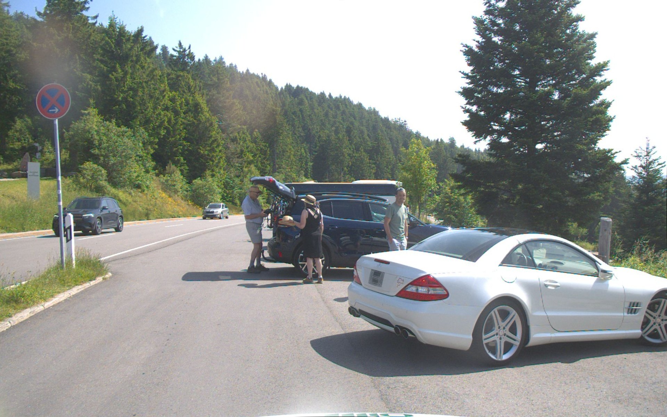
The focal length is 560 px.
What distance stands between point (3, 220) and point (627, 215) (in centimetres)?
3241

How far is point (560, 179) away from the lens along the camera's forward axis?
18.4 meters

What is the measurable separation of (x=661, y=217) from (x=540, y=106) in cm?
1363

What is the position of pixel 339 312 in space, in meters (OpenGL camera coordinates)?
(0.01, -1.43, -7.81)

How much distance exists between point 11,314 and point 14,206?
86.5ft

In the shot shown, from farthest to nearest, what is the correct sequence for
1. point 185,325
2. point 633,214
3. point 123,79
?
point 123,79
point 633,214
point 185,325

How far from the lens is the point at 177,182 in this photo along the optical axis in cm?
6518

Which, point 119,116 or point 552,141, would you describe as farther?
point 119,116

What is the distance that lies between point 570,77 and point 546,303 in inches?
640

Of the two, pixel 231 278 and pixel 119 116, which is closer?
pixel 231 278

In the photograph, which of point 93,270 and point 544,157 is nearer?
point 93,270

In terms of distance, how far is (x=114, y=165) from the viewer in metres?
49.3

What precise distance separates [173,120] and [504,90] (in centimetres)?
6375

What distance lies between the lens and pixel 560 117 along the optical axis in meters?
18.8

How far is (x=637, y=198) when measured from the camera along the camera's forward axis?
28984mm

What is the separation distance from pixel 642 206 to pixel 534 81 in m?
12.5

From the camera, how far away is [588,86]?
19.2 m

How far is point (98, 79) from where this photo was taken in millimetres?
56930

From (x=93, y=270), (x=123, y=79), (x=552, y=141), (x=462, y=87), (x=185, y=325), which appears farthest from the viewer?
(x=123, y=79)

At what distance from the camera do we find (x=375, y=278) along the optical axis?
6.05 m

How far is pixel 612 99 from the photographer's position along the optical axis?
783 inches

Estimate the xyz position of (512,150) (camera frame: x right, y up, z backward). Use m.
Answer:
(5.80, 1.74, -18.74)

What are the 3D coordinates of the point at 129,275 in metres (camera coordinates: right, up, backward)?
(-4.17, -1.33, -11.19)
